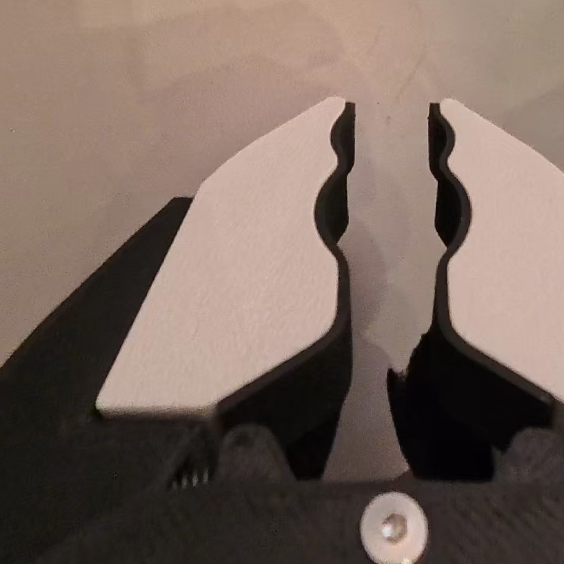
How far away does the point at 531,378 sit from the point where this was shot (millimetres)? Close to 67 mm.
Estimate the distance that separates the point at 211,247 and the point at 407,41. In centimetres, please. 13.7 cm or so.
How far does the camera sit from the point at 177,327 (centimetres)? Roughly 7.9 cm from the viewpoint.
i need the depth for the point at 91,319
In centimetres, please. About 8.3 cm from the camera.
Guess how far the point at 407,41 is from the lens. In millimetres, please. Approximately 184 mm.
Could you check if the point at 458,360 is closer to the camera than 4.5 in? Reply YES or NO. YES
